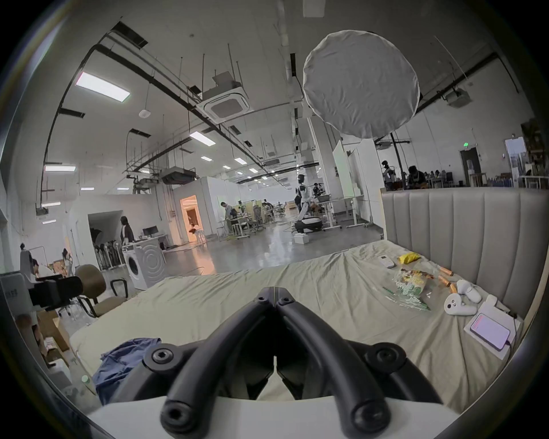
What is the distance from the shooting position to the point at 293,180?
293.55 inches

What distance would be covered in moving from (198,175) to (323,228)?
6720 millimetres

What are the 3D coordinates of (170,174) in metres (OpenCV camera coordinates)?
(-4.509, -1.951, 5.966)

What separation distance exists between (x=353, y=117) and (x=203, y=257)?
4.444 meters

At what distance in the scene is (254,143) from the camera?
26.587ft

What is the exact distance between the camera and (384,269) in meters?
0.653

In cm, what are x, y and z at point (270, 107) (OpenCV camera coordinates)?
(-15.2, -471.5, 576.9)

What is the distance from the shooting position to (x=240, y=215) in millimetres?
6513

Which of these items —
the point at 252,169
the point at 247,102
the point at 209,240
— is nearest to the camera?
the point at 247,102

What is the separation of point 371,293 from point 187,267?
3872 millimetres

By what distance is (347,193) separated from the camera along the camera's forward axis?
153.98 inches

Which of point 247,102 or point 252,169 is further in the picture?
point 252,169

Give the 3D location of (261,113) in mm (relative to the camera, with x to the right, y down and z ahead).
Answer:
(-584, -4672, 6119)

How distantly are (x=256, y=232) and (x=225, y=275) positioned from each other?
5092mm

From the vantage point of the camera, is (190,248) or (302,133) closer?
(190,248)

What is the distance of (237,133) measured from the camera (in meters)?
7.368

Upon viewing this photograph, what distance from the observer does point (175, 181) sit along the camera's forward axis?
650.0 cm

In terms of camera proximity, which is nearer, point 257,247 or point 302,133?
point 257,247

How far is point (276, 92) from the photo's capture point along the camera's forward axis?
4909 mm

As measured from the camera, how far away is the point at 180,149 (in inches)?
261.42

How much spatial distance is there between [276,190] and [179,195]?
489.8 cm

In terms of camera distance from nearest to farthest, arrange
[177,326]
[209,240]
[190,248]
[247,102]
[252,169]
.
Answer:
1. [177,326]
2. [247,102]
3. [190,248]
4. [209,240]
5. [252,169]

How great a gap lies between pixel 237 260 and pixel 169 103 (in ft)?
18.338
